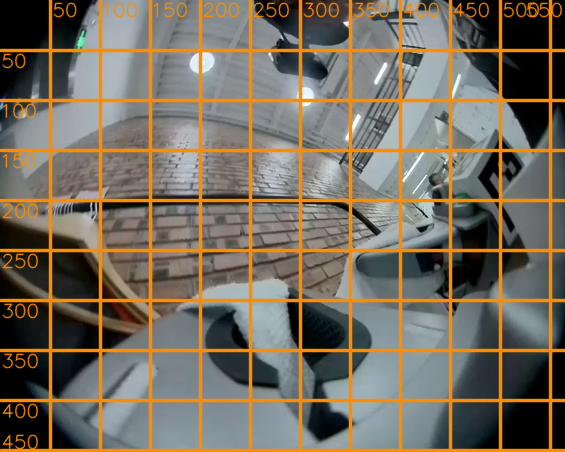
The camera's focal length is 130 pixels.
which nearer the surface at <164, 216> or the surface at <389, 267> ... surface at <389, 267>
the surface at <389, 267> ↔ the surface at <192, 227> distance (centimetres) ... 50.4
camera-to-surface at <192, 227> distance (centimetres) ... 39.9
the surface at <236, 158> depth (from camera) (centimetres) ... 102.9
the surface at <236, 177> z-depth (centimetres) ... 78.0
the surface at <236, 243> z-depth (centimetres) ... 42.4
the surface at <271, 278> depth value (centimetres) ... 37.7
